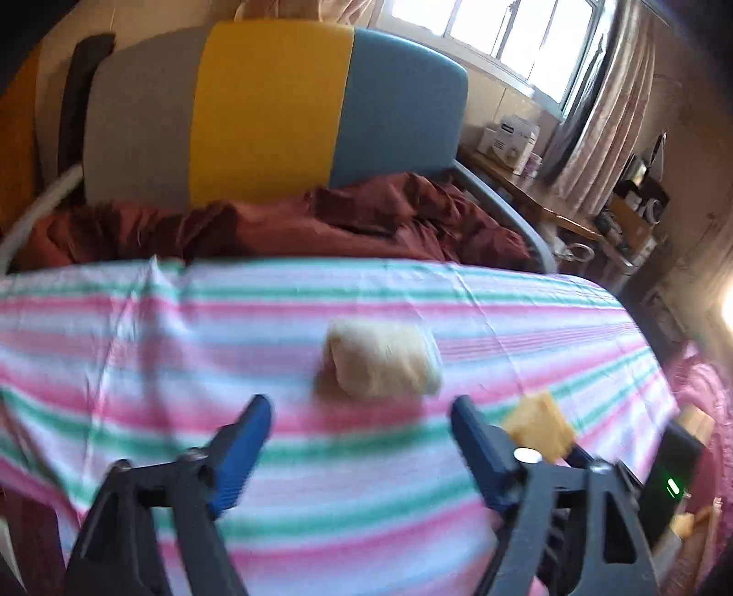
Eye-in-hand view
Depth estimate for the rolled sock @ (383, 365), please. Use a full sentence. The z-distance from the camera to the rolled sock @ (383, 365) is 16.9 centimetres.
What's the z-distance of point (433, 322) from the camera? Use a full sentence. From the lens, point (433, 322) is about 25.7 centimetres away.
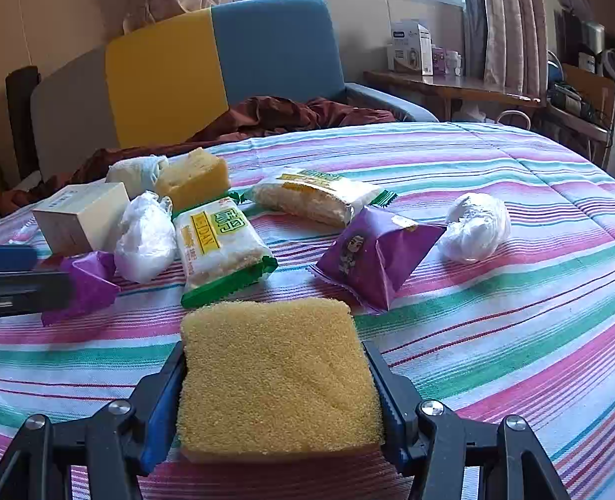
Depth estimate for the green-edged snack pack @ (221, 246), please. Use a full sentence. The z-distance from the camera to the green-edged snack pack @ (221, 246) is 17.0 centimetres.
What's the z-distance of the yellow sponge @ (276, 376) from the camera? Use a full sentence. From the lens, the yellow sponge @ (276, 376) is about 8.4 centimetres away.
